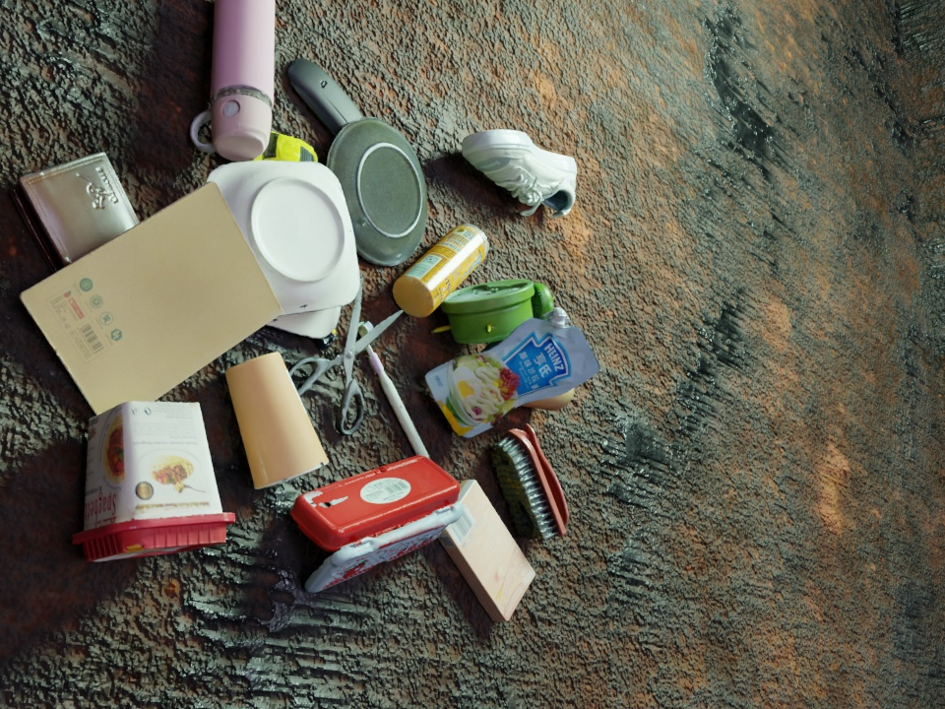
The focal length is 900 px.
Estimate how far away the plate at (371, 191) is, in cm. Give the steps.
Edges: (356, 119), (406, 260)
Physical size ≈ 17.9 cm
Size in the image = √((406 − 356)² + (260 − 119)²) = 150 px
Depth = focal length × physical size / size in the image = 900 × 17.9 / 150 = 107.4 cm
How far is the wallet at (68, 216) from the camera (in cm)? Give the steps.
Edges: (29, 229), (120, 183)
Physical size ≈ 9.4 cm
Size in the image = √((120 − 29)² + (229 − 183)²) = 102 px
Depth = focal length × physical size / size in the image = 900 × 9.4 / 102 = 82.9 cm
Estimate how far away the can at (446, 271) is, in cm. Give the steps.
Edges: (402, 310), (483, 231)
Physical size ≈ 14.0 cm
Size in the image = √((483 − 402)² + (310 − 231)²) = 113 px
Depth = focal length × physical size / size in the image = 900 × 14.0 / 113 = 111.5 cm
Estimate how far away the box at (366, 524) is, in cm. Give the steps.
Edges: (307, 537), (459, 484)
Physical size ≈ 17.4 cm
Size in the image = √((459 − 307)² + (537 − 484)²) = 161 px
Depth = focal length × physical size / size in the image = 900 × 17.4 / 161 = 97.3 cm
